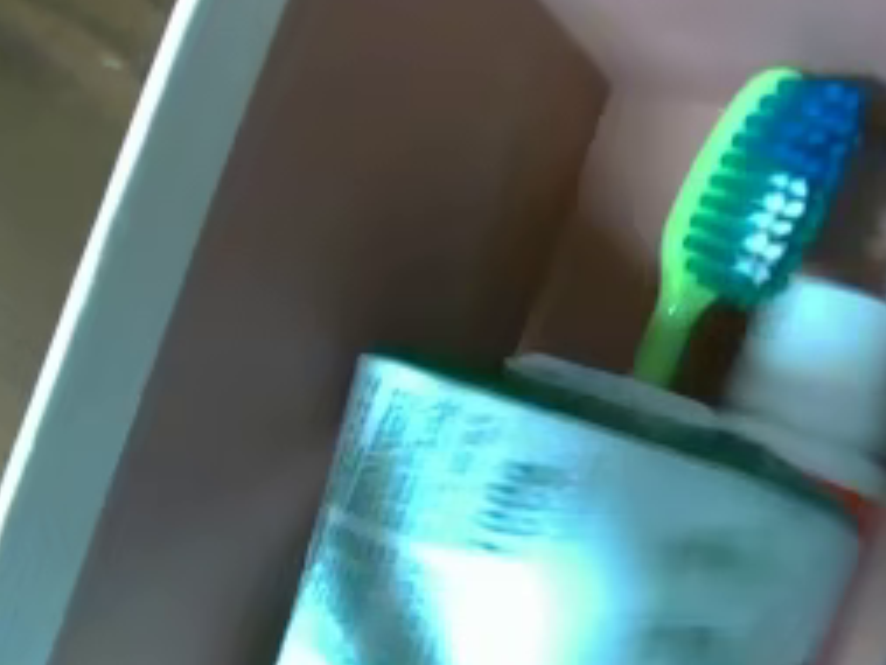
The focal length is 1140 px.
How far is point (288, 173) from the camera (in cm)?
11.2
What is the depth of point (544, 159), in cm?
16.0
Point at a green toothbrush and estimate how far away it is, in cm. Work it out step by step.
Location: (786, 138)
Edges: (682, 196), (801, 255)
Size in the image = √((801 - 682)² + (255 - 196)²) = 133 px
True size ≈ 1.6 cm
Depth = focal length · true size / size in the image = 1140 · 1.6 / 133 = 13.7 cm
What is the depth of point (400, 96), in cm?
12.5
